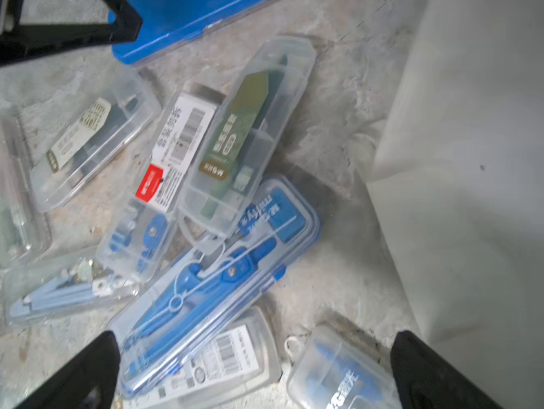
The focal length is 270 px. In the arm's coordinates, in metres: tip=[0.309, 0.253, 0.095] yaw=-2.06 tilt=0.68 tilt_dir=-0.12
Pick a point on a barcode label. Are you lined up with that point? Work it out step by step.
Barcode label: pixel (186, 136)
Going straight down, the gripper lands at: (288, 297)
Gap right in the picture ~ -0.067 m
Gap up in the picture ~ 0.101 m
Picture right, in the arm's axes = (cos(yaw), sin(yaw)) = (cos(-2.06), sin(-2.06)) = (-0.470, -0.883)
Picture up, in the arm's axes = (-sin(yaw), cos(yaw)) = (0.883, -0.470)
Move = gap right * picture right + gap up * picture up = -0.067 * (-0.470, -0.883) + 0.101 * (0.883, -0.470) = (0.121, 0.012) m
New position = tip + move = (0.309, 0.253) + (0.121, 0.012) = (0.430, 0.265) m
Distance to move = sqrt(0.121**2 + 0.012**2) = 0.122 m
Lined up (within 0.02 m)? 0.122 >= 0.02, so no
